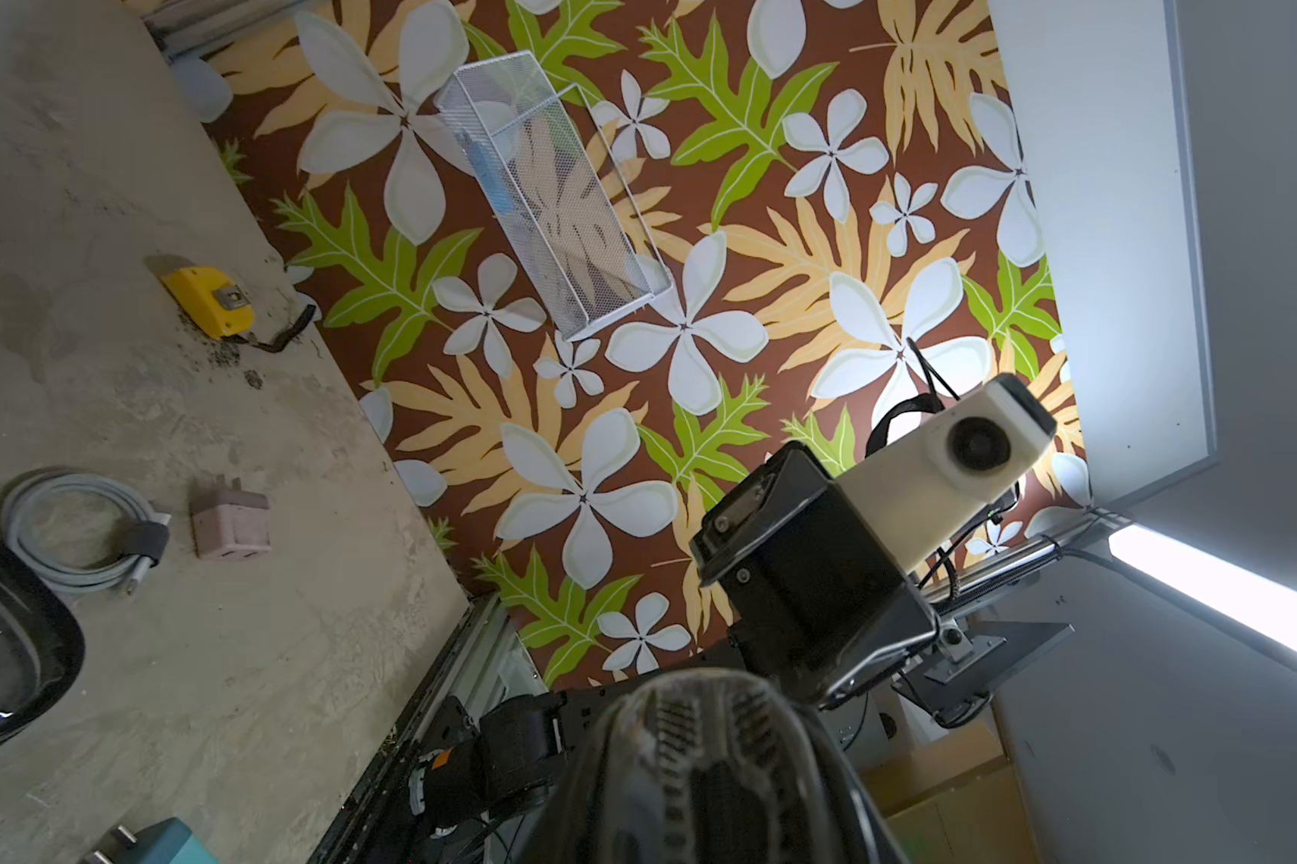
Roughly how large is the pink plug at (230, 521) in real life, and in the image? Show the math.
Actual size: about 5.2 cm
Opposite edges: (228, 484), (232, 555)
Size in the image = sqrt((232 - 228)^2 + (555 - 484)^2) = 71 px
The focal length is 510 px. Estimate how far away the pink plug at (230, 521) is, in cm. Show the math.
Depth = focal length * actual size / size in the image = 510 * 5.2 / 71 = 37.4 cm
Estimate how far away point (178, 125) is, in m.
0.521
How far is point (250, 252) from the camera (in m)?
0.552
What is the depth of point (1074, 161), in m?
0.725
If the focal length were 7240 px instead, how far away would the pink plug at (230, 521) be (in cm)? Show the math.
Depth = focal length * actual size / size in the image = 7240 * 5.2 / 71 = 530.3 cm
